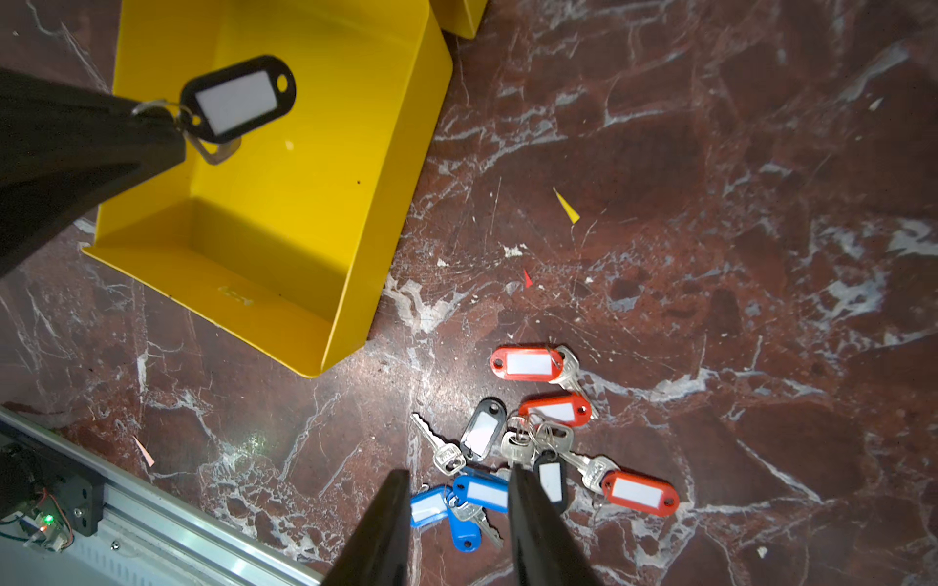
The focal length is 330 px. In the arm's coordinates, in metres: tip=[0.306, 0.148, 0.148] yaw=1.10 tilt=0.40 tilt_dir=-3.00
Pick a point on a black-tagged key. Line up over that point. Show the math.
Black-tagged key: pixel (245, 94)
Where the gripper would land: (507, 343)
Gap right in the image ≈ -0.079 m
Gap up in the image ≈ 0.111 m
Image right, in the arm's axes = (cos(yaw), sin(yaw)) = (cos(1.10), sin(1.10)) = (0.454, 0.891)
Image up, in the arm's axes = (-sin(yaw), cos(yaw)) = (-0.891, 0.454)
Move = gap right × image right + gap up × image up = -0.079 × (0.454, 0.891) + 0.111 × (-0.891, 0.454) = (-0.135, -0.020) m
Goal = tip + move = (0.306, 0.148) + (-0.135, -0.020) = (0.171, 0.128) m
Length of the move = √((-0.135)² + (-0.020)²) = 0.136 m
Already lined up (within 0.02 m)? 0.136 ≥ 0.02, so no
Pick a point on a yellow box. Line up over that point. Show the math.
Yellow box: pixel (262, 239)
Where the gripper would land: (507, 343)
Gap right in the image ≈ -0.195 m
Gap up in the image ≈ 0.067 m
Image right, in the arm's axes = (cos(yaw), sin(yaw)) = (cos(1.10), sin(1.10)) = (0.454, 0.891)
Image up, in the arm's axes = (-sin(yaw), cos(yaw)) = (-0.891, 0.454)
Move = gap right × image right + gap up × image up = -0.195 × (0.454, 0.891) + 0.067 × (-0.891, 0.454) = (-0.148, -0.143) m
Goal = tip + move = (0.306, 0.148) + (-0.148, -0.143) = (0.158, 0.005) m
Length of the move = √((-0.148)² + (-0.143)²) = 0.206 m
Already lined up (within 0.02 m)? 0.206 ≥ 0.02, so no
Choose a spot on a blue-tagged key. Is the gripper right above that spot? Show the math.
Blue-tagged key: pixel (477, 487)
Where the gripper would land: (507, 343)
Gap right in the image ≈ -0.018 m
Gap up in the image ≈ -0.101 m
Image right, in the arm's axes = (cos(yaw), sin(yaw)) = (cos(1.10), sin(1.10)) = (0.454, 0.891)
Image up, in the arm's axes = (-sin(yaw), cos(yaw)) = (-0.891, 0.454)
Move = gap right × image right + gap up × image up = -0.018 × (0.454, 0.891) + (-0.101) × (-0.891, 0.454) = (0.082, -0.062) m
Goal = tip + move = (0.306, 0.148) + (0.082, -0.062) = (0.388, 0.086) m
Length of the move = √(0.082² + (-0.062)²) = 0.103 m
Lined up (within 0.02 m)? 0.103 ≥ 0.02, so no
